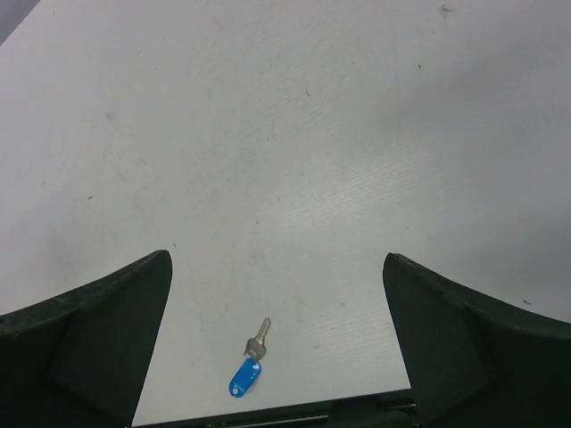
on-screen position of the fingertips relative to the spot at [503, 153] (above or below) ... below
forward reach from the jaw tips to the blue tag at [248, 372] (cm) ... 3.8
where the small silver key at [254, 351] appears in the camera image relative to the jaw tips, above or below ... below
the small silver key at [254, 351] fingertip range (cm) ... 29.5
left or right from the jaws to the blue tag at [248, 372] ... left
